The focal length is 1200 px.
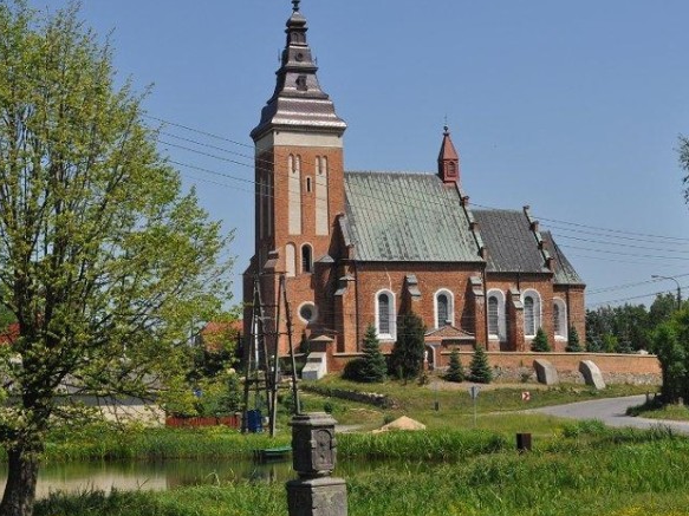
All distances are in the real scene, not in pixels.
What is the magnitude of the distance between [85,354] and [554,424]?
25.2 metres

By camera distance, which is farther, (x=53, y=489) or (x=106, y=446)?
(x=106, y=446)

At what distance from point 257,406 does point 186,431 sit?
11577 millimetres

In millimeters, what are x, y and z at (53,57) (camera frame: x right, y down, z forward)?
(-4711, -3255, 19534)

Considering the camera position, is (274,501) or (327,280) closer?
(274,501)

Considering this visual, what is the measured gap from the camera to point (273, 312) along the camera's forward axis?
65887mm

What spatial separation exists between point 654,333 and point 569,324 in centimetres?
1876

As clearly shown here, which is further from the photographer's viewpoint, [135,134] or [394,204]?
[394,204]

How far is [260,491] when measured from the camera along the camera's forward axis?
21.5 metres

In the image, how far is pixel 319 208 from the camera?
215ft

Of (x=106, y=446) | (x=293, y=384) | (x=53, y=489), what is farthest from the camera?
(x=293, y=384)

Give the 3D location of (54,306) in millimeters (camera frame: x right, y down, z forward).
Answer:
(-4372, 732, 18202)

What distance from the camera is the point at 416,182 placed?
70.2 m

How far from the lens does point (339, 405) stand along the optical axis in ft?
169

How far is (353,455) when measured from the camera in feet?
118

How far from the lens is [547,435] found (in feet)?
121

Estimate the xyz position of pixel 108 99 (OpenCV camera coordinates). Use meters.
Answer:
(-3.85, -2.58, 19.66)

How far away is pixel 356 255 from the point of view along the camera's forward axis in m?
64.9

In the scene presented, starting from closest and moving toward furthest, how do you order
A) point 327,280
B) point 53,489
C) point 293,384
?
point 53,489
point 293,384
point 327,280

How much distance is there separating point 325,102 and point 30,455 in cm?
4962

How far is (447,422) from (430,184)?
2773 centimetres

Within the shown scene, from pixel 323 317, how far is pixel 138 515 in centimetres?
4626

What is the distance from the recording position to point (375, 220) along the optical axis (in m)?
67.0
